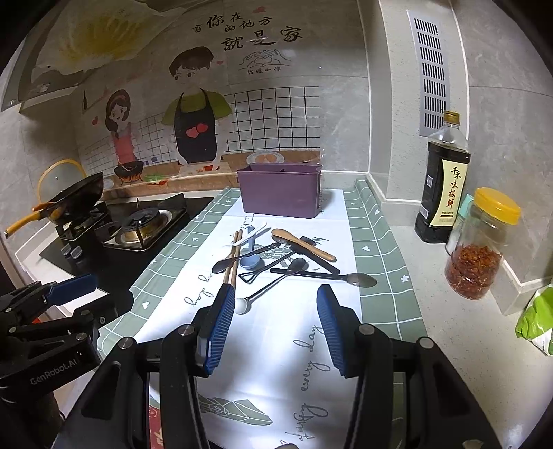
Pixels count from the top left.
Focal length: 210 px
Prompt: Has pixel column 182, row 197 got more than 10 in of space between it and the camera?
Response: Yes.

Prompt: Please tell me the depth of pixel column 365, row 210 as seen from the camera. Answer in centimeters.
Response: The camera is separated from pixel column 365, row 210 by 47.8 cm.

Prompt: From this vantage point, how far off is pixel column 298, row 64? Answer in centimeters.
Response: In this image, the depth of pixel column 298, row 64 is roughly 44.4 cm.

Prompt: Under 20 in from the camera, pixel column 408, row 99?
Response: Yes.

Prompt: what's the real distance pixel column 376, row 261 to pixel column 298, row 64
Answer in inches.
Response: The real-world distance between pixel column 376, row 261 and pixel column 298, row 64 is approximately 21.1 in.

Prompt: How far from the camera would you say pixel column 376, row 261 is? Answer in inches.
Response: The range from the camera to pixel column 376, row 261 is 13.1 in.

